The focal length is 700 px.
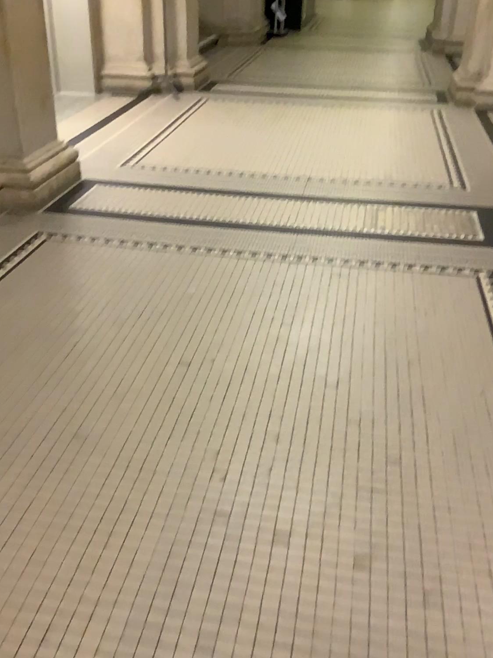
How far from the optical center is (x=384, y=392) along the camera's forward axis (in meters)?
2.56

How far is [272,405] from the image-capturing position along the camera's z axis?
2.46 meters

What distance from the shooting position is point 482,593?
68.9 inches

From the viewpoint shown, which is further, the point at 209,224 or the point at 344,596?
the point at 209,224

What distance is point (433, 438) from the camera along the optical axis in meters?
2.32

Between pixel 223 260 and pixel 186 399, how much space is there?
1.28 meters

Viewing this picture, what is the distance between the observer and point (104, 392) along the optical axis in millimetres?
2501

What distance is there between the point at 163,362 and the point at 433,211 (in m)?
2.39

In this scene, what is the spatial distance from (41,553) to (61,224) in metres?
2.56

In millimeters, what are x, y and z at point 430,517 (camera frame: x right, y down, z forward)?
(524, 538, 1983)

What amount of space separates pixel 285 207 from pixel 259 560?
290cm

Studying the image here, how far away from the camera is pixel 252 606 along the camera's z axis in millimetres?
1688

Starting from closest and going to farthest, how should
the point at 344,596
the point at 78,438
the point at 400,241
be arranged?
the point at 344,596 < the point at 78,438 < the point at 400,241

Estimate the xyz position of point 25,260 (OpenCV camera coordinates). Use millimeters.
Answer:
(-1123, -346, 3558)

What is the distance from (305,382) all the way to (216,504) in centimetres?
74

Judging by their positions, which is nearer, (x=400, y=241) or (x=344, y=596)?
(x=344, y=596)

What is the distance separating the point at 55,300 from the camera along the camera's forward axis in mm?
3158

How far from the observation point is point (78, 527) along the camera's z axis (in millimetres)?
1911

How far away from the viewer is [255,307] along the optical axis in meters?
3.15

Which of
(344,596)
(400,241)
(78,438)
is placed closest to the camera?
(344,596)

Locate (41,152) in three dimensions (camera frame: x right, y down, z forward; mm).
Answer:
(-1260, -1087, 4327)

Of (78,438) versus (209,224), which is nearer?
(78,438)

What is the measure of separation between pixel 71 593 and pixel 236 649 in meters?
0.44
